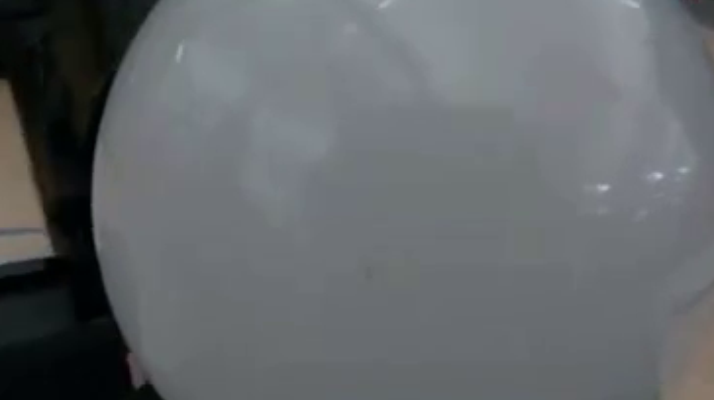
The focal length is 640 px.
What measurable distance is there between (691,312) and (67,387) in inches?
3.79

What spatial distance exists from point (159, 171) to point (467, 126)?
3.0cm

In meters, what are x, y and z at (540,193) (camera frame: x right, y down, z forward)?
(0.016, -0.001, 0.058)

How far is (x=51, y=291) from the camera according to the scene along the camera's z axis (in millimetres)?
116

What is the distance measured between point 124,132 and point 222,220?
0.052ft

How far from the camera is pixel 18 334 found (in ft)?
0.351

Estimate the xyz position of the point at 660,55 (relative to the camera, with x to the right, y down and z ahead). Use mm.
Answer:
(29, -14, 65)

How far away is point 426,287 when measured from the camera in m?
0.057

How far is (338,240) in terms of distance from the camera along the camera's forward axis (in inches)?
2.26

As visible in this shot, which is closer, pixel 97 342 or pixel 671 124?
pixel 671 124

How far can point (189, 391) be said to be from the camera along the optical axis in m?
0.062

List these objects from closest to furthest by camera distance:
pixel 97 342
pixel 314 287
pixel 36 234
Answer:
1. pixel 314 287
2. pixel 97 342
3. pixel 36 234

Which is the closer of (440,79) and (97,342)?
(440,79)

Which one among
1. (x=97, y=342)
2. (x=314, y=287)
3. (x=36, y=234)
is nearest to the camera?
(x=314, y=287)

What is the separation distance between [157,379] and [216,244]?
17 millimetres

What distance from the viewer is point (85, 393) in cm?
10.8

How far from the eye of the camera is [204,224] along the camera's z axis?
0.197 ft

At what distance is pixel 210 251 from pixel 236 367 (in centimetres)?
1.1

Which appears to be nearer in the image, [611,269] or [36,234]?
[611,269]

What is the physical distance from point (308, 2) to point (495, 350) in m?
0.037

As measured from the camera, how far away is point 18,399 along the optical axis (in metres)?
0.104

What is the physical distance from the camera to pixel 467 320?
57 millimetres

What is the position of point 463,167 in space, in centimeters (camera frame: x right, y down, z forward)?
(0.9, -0.3, 5.8)
